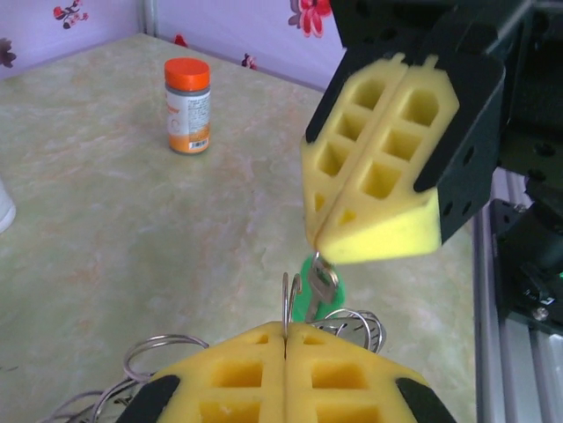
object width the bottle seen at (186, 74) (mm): 50
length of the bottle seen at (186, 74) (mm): 115
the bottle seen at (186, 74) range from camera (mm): 387
